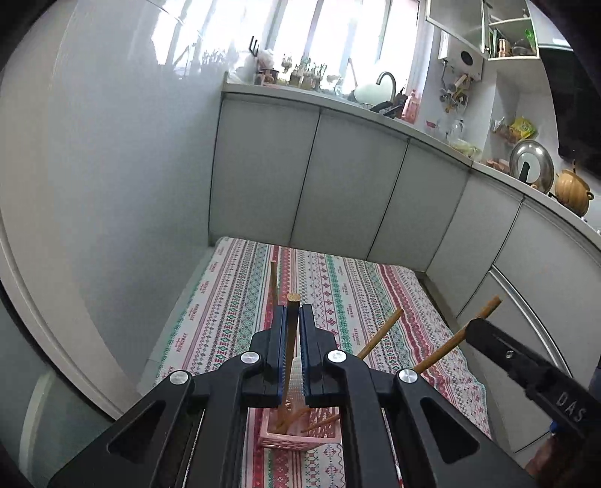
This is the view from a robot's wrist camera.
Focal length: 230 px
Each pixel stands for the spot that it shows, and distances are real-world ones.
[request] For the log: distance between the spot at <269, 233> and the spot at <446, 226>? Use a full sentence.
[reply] The vector from the spot at <269, 233> to the spot at <446, 226> has a length of 93.7 cm.
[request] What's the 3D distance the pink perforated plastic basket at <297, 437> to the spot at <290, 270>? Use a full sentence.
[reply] The distance of the pink perforated plastic basket at <297, 437> from the spot at <290, 270> is about 41.7 cm.
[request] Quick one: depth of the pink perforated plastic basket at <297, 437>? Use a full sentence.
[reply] In camera coordinates, the pink perforated plastic basket at <297, 437> has a depth of 16.4 cm.
